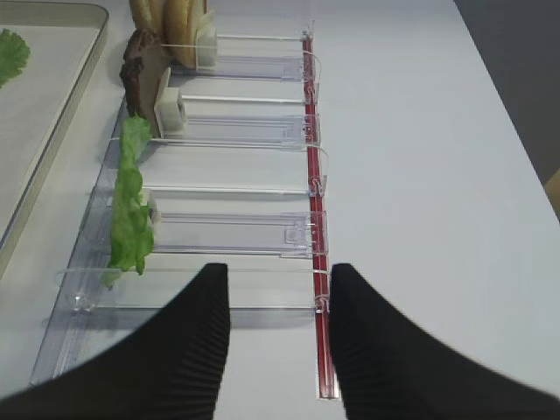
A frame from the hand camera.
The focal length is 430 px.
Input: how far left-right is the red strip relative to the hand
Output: Right: 30 mm
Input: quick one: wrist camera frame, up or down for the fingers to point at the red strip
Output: Down
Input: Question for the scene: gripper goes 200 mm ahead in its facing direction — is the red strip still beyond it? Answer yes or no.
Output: No
